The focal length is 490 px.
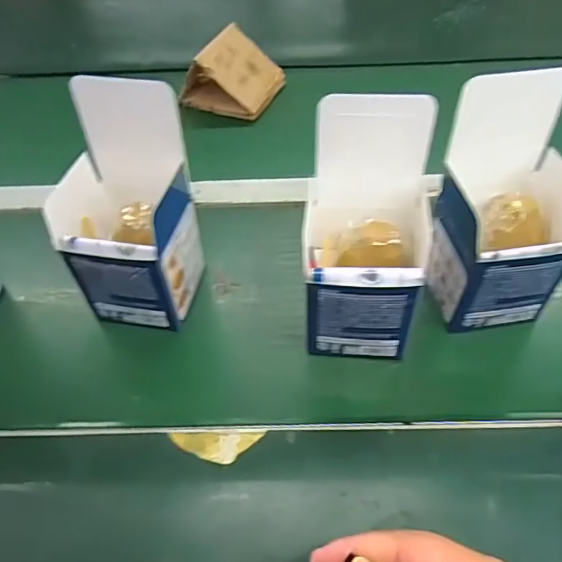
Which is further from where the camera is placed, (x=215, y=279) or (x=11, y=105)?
(x=11, y=105)

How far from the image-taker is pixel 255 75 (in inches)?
25.48

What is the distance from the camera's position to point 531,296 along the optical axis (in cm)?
39.3

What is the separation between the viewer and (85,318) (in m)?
0.459

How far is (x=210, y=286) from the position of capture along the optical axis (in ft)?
1.532

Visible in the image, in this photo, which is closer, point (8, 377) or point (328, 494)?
point (328, 494)

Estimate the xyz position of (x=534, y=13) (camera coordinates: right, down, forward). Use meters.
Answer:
(0.415, -0.440, 0.806)

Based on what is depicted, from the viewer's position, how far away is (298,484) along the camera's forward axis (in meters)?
0.346

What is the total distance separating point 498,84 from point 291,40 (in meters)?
0.558

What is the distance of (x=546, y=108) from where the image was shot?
0.365 metres

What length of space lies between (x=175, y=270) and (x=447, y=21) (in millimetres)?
666

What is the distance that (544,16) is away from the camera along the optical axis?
79.7 centimetres

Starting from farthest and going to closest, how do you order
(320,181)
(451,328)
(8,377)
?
(8,377), (451,328), (320,181)

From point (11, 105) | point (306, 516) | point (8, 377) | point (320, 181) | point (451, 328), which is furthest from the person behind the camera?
point (11, 105)

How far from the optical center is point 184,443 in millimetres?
364

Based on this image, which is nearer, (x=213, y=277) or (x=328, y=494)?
(x=328, y=494)

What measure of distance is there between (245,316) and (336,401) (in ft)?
0.416

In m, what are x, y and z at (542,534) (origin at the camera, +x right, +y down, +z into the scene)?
(0.170, 0.164, 0.318)

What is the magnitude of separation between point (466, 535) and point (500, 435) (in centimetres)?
7.4

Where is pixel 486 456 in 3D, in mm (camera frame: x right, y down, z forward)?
(145, 124, 346)

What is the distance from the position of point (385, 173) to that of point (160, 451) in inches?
10.30

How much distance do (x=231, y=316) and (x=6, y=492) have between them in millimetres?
223

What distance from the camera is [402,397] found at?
1.338 feet
